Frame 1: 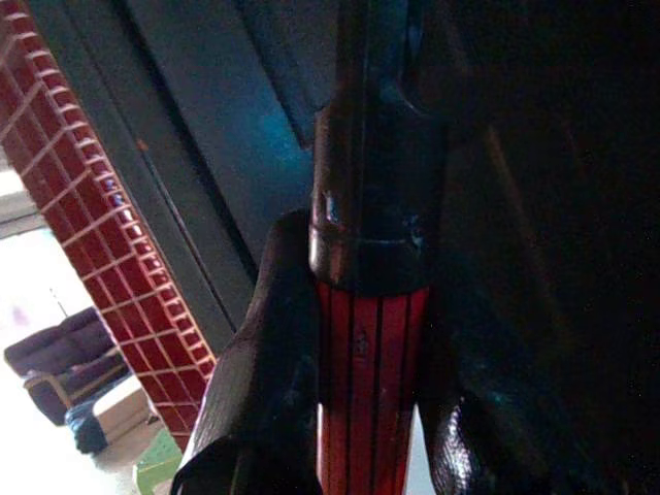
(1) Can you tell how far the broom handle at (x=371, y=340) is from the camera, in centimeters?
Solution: roughly 6.9 centimetres
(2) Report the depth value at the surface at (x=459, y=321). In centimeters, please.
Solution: roughly 6.6 centimetres
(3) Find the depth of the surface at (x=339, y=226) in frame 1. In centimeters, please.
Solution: roughly 6.4 centimetres
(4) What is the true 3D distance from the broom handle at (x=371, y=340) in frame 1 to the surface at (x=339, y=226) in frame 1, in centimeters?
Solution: roughly 2.0 centimetres
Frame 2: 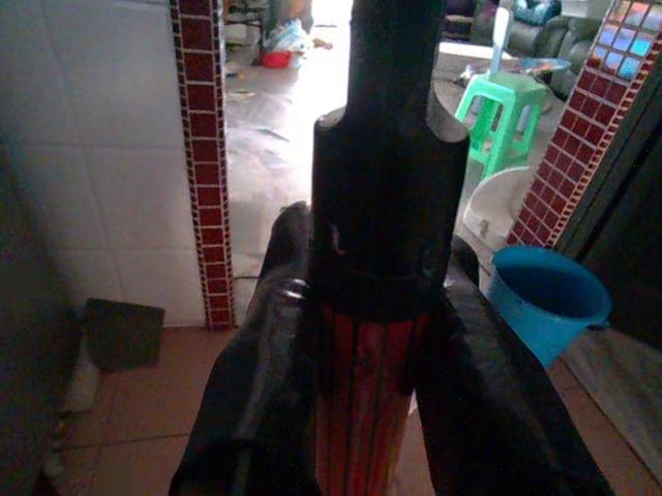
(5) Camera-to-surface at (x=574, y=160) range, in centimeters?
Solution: roughly 107.4 centimetres
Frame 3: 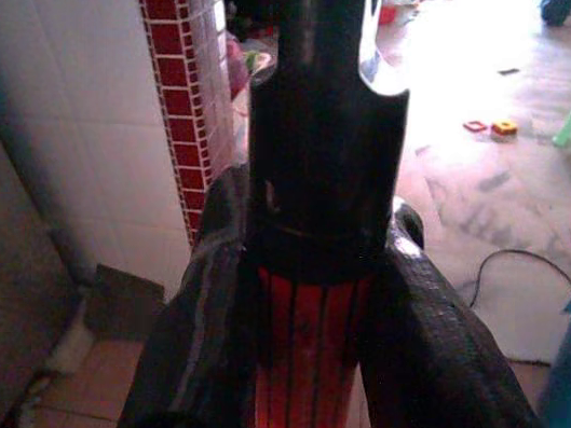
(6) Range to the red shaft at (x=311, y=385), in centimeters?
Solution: roughly 8.4 centimetres
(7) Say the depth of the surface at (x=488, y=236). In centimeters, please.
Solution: roughly 119.7 centimetres
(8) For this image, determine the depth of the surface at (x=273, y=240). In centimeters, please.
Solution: roughly 6.8 centimetres
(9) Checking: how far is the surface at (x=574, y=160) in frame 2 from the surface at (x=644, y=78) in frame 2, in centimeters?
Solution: roughly 22.5 centimetres
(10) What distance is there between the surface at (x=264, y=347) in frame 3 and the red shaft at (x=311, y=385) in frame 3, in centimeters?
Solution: roughly 1.2 centimetres
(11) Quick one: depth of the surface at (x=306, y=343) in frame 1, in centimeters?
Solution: roughly 6.2 centimetres
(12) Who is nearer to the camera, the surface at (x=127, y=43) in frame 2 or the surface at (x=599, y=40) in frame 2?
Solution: the surface at (x=127, y=43) in frame 2
